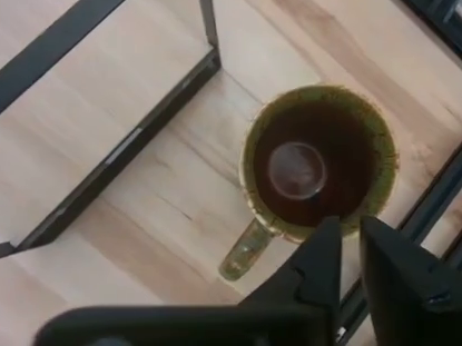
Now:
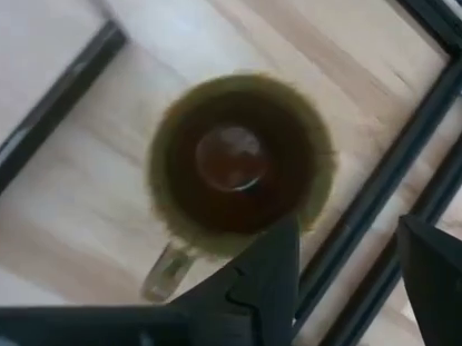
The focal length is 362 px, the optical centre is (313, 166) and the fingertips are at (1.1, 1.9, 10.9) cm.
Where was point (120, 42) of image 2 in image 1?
[215, 68]
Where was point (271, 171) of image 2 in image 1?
[330, 184]
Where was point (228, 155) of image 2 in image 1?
[295, 167]
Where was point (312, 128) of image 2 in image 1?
[379, 132]
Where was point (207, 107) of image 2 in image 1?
[289, 115]
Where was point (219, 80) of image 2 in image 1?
[302, 89]
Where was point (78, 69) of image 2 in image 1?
[185, 85]
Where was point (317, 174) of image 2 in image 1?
[382, 172]
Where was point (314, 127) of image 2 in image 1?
[381, 131]
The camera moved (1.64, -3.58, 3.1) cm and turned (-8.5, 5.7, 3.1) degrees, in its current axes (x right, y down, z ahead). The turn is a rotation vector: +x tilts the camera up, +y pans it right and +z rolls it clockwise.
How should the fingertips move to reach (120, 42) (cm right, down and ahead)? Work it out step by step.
Same point in image 1: (215, 68)
Lens distortion: small
With the camera's turn undone = (215, 68) rotated by (8.5, -5.7, -3.1) degrees = (161, 10)
Parallax in x = 161 - 120 = 41 px
Pixels from centre = 161 - 313 = -152 px
Depth = (focal length * move right - pixels from centre * move ahead) / parallax = (362 * 1.64 - (-152) * 3.1) / 41 = (593.68 - (-471.2)) / 41 = 1064.88 / 41 = 26.0 cm
Right of the camera ~ -14.1 cm
Down from the camera ~ -8.9 cm
From the fingertips = (right, down, depth) - fingertips = (-14.1, -8.9, 26.0) - (1.1, 1.9, 10.9) = (-15.2, -10.8, 15.1) cm
Is that point where the fingertips would close? no
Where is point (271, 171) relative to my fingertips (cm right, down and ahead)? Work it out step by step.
Same point in image 1: (330, 184)
Lens distortion: small
With the camera's turn undone = (330, 184) rotated by (8.5, -5.7, -3.1) degrees = (293, 130)
Parallax in y = 130 - 171 = -41 px
Pixels from centre = 130 - 166 = -36 px
Depth = (focal length * move down - pixels from centre * move ahead) / parallax = (362 * (-3.58) - (-36) * 3.1) / (-41) = (-1295.96 - (-111.6)) / (-41) = -1184.36 / (-41) = 28.9 cm
Right of the camera = (x - centre x) * depth / focal length = (271 - 313) * 28.9 / 362 = -3.4 cm
Down from the camera = (y - centre y) * depth / focal length = (171 - 166) * 28.9 / 362 = 0.4 cm
From the fingertips = (right, down, depth) - fingertips = (-3.4, 0.4, 28.9) - (1.1, 1.9, 10.9) = (-4.5, -1.5, 18.0) cm
Is that point where the fingertips would close? no
